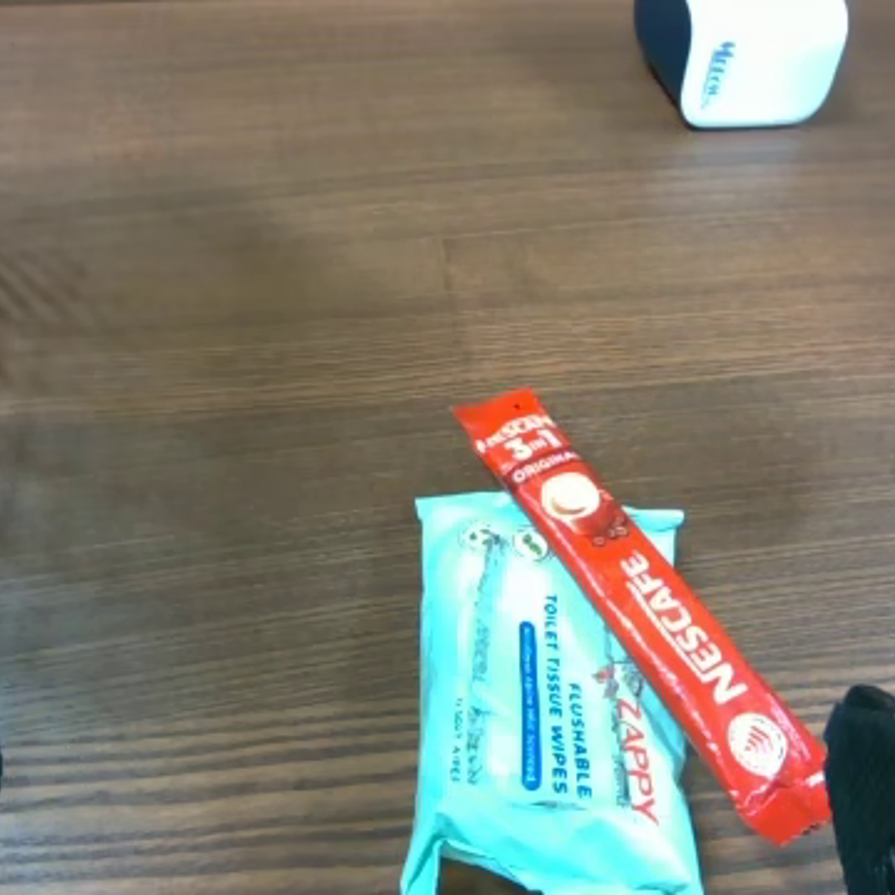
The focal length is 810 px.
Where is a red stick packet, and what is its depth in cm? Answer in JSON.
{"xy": [757, 747], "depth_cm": 19.9}
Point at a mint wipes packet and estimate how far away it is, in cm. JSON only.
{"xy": [553, 806], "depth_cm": 18.8}
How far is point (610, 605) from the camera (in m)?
0.223
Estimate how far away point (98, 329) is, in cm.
33.4
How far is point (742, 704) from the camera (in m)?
0.205
